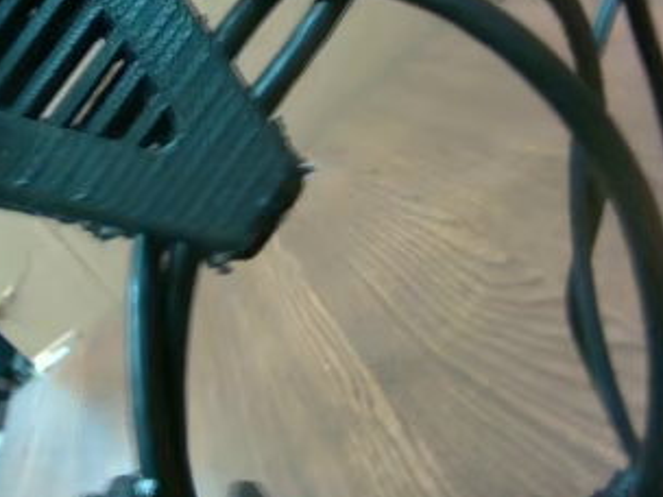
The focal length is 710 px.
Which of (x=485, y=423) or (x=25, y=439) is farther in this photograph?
(x=25, y=439)

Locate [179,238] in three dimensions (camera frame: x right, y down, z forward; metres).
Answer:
(-0.019, -0.001, 0.089)

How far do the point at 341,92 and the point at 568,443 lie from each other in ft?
2.173

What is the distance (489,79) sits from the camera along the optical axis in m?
0.733

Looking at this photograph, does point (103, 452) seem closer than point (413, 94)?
Yes

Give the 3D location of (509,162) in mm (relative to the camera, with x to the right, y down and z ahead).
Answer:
(137, -68, 594)

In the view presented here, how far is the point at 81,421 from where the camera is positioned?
709 mm

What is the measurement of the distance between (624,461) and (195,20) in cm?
31.7

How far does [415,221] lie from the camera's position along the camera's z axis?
61.2 cm

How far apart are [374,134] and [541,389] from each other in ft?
1.525

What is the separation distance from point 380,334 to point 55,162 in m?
0.446

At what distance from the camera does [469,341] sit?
1.511 ft

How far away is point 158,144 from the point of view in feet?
0.302

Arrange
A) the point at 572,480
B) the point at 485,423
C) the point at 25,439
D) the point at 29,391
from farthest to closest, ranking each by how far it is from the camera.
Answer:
the point at 29,391, the point at 25,439, the point at 485,423, the point at 572,480

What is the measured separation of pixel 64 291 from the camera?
0.875 metres

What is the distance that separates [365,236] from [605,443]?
0.323 m

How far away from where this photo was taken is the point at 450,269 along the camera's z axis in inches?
20.88

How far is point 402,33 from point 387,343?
0.552 meters

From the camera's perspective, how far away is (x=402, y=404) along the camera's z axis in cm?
45.2

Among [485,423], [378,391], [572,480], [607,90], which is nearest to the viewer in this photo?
[572,480]

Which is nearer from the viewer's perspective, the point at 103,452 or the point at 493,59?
the point at 103,452

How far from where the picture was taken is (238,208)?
3.51 inches

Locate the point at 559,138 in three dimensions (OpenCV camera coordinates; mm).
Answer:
(170, -84, 579)
